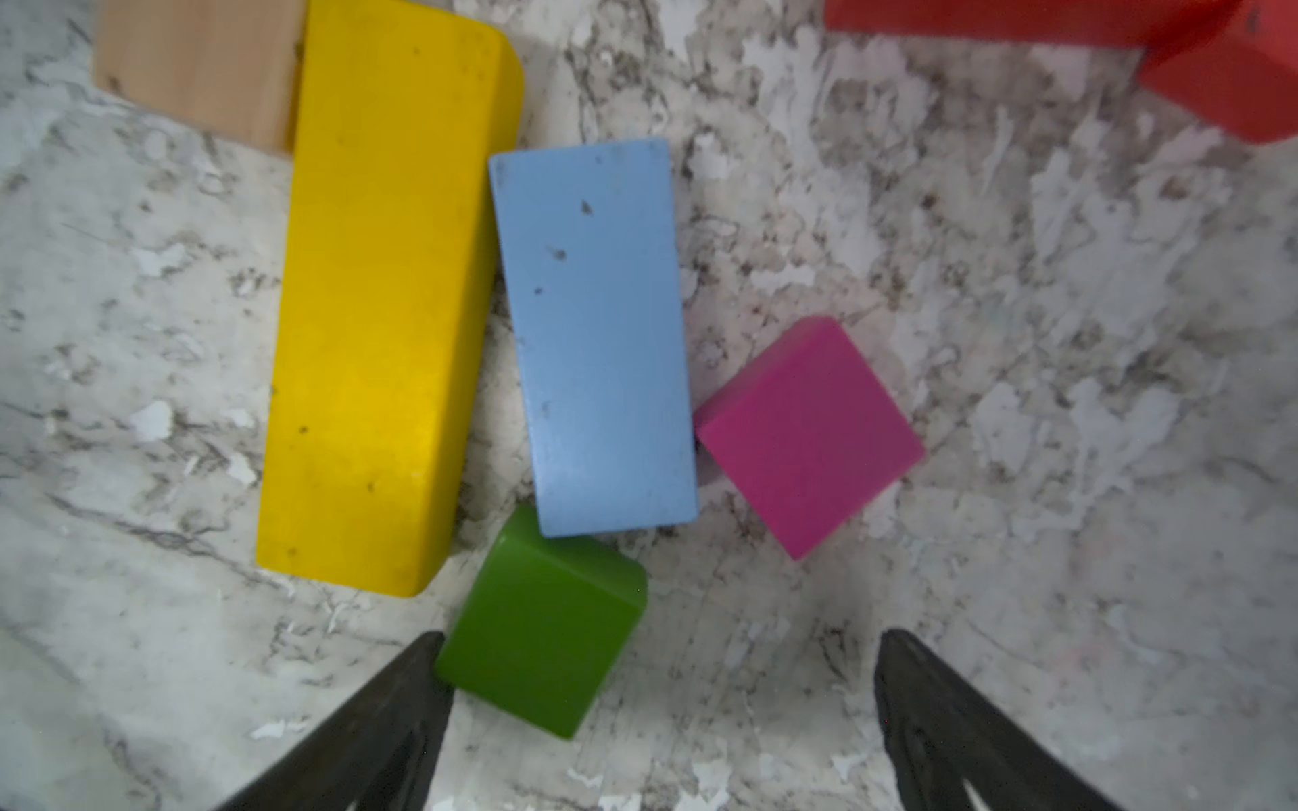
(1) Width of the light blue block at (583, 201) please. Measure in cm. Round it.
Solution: 3
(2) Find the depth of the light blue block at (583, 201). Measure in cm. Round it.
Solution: 7
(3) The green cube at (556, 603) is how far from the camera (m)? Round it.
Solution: 0.08
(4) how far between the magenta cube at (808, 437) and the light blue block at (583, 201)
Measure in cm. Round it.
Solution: 5
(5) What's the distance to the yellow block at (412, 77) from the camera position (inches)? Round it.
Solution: 3
